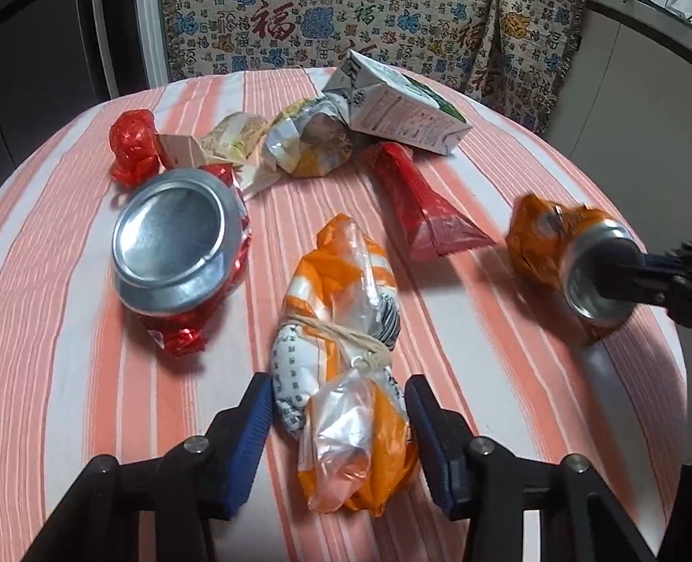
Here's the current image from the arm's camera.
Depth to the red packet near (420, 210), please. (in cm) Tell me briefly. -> The depth of the red packet near (420, 210) is 15.9cm.
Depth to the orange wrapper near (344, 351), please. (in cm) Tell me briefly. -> The depth of the orange wrapper near (344, 351) is 11.1cm.
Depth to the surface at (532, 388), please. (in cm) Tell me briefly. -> The depth of the surface at (532, 388) is 13.7cm.
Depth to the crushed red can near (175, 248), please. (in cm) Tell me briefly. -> The depth of the crushed red can near (175, 248) is 11.4cm.
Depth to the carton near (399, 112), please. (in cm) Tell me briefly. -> The depth of the carton near (399, 112) is 19.2cm.
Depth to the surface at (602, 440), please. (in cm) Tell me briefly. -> The depth of the surface at (602, 440) is 11.9cm.
